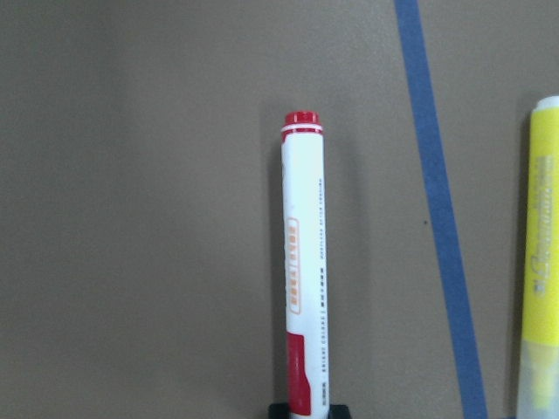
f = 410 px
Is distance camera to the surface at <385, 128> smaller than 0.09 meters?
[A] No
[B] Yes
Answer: A
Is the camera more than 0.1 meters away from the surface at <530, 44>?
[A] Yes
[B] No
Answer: A
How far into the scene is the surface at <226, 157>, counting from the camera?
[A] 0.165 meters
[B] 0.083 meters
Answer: A
